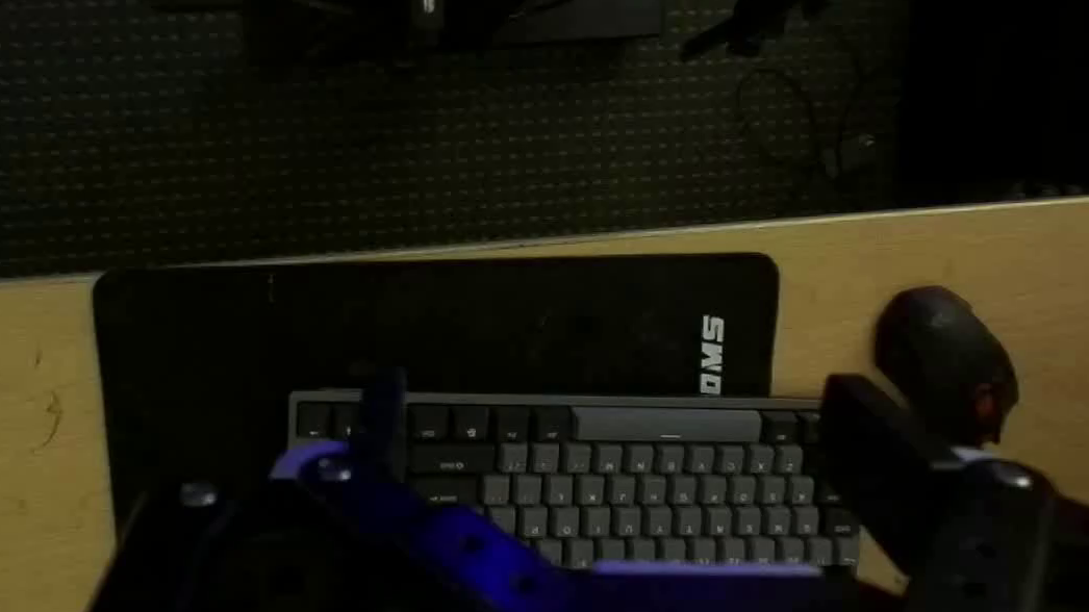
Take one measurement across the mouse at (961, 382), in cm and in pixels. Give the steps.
True size ~ 10.2 cm
Opposite edges: (892, 298), (1001, 431)
Size in pixels = sqrt((1001 - 892)**2 + (431 - 298)**2) = 172 px
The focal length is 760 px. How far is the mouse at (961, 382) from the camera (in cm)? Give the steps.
Depth = focal length * true size / size in pixels = 760 * 10.2 / 172 = 45.1 cm
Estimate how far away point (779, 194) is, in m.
1.216
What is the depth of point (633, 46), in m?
1.145
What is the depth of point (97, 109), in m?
1.077
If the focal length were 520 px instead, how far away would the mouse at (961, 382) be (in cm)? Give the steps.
Depth = focal length * true size / size in pixels = 520 * 10.2 / 172 = 30.8 cm
